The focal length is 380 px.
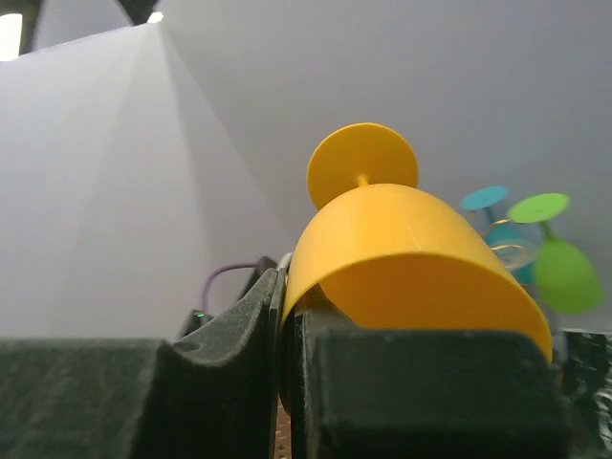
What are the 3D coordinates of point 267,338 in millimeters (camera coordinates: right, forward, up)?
(-11, 104, -29)

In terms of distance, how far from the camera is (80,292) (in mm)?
790

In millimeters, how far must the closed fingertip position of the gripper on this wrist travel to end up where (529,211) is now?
494

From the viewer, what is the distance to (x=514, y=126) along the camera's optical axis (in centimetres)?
60.3

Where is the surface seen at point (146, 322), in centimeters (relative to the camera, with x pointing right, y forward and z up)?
(-37.0, 86.5, -20.7)

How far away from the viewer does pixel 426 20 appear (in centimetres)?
59.9

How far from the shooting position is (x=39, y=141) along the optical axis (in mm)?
769

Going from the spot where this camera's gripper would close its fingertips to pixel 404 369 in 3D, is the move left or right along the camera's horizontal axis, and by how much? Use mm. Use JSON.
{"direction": "right", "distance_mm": 16}

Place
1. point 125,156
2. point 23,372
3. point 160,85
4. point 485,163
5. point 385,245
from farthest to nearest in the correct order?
point 160,85 → point 125,156 → point 485,163 → point 385,245 → point 23,372

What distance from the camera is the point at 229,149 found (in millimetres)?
1042

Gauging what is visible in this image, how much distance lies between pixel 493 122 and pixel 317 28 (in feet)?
1.223

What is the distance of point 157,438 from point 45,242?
0.889 m

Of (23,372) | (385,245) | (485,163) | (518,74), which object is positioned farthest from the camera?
(485,163)

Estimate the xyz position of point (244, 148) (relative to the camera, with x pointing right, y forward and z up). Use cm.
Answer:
(-17.5, 105.4, 23.6)

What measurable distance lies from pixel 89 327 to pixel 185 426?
88.8 cm

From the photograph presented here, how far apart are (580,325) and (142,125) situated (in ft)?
3.338

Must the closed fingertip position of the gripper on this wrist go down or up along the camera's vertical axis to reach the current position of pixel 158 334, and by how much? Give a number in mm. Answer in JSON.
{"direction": "down", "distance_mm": 221}

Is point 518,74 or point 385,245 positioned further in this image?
point 518,74

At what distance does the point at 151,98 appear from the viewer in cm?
91.9

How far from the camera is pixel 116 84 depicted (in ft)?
2.860

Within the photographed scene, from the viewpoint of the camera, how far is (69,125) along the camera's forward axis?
805 mm

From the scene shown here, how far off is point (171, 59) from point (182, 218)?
409 millimetres

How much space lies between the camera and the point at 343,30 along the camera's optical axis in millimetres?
693

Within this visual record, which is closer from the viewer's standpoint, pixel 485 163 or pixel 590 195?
pixel 590 195

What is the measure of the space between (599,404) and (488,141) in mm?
437

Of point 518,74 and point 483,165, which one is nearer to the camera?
point 518,74

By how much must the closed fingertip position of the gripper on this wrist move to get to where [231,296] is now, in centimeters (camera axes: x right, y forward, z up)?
(-19.1, 85.2, -15.3)
